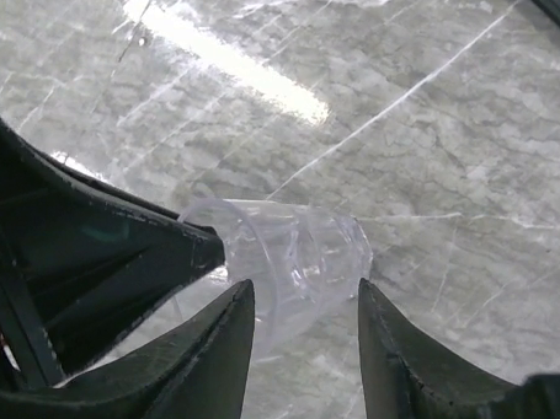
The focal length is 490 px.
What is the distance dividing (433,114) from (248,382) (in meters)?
0.222

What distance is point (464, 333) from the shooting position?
309 millimetres

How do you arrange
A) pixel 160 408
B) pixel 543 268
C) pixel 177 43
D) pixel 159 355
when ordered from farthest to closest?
pixel 177 43 > pixel 543 268 > pixel 159 355 > pixel 160 408

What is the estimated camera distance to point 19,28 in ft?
1.196

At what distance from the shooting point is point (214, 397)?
0.099m

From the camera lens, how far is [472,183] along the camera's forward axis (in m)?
0.308

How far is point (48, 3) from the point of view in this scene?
1.181 feet

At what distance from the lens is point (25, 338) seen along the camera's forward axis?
14.3 cm

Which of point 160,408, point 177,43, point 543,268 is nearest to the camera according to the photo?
point 160,408

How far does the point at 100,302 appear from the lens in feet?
0.560

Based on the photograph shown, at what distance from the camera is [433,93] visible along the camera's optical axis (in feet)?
1.023

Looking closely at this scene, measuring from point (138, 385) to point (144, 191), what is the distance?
0.945ft

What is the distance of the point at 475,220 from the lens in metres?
0.307

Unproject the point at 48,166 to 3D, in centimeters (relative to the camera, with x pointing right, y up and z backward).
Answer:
(-6.4, 1.2, -13.9)

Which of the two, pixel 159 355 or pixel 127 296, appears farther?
pixel 127 296

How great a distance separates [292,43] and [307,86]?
0.030 meters

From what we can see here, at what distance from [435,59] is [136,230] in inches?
9.05

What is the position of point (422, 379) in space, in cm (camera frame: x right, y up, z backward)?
(2.2, -2.6, -7.2)

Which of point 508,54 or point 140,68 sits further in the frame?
point 140,68

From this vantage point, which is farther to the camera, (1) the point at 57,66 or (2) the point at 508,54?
(1) the point at 57,66

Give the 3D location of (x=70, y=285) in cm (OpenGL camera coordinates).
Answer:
(-6.7, -2.5, -16.1)

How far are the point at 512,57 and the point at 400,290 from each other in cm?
16.8

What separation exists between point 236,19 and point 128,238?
0.215 metres
